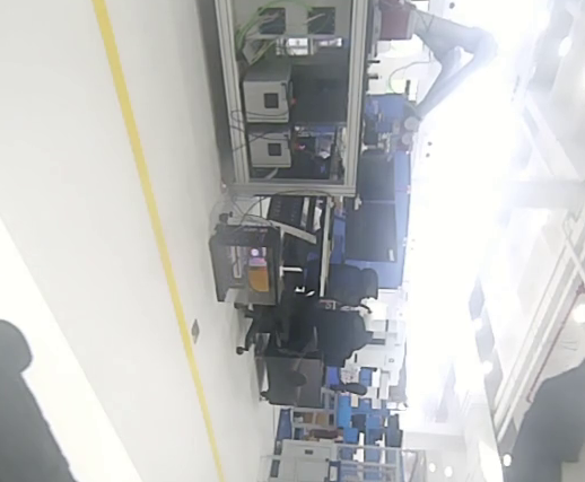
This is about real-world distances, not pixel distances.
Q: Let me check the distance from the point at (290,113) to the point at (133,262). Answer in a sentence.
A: The distance separating the point at (290,113) and the point at (133,262) is roughly 1.79 metres.
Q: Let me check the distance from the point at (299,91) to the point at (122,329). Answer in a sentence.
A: The distance separating the point at (299,91) and the point at (122,329) is roughly 2.17 metres.
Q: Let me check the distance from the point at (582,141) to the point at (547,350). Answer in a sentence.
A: The distance separating the point at (582,141) and the point at (547,350) is roughly 3.42 metres.
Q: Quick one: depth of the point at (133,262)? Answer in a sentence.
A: The distance from the camera to the point at (133,262) is 2.19 metres.
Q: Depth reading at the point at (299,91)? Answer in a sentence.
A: In camera coordinates, the point at (299,91) has a depth of 3.64 metres.
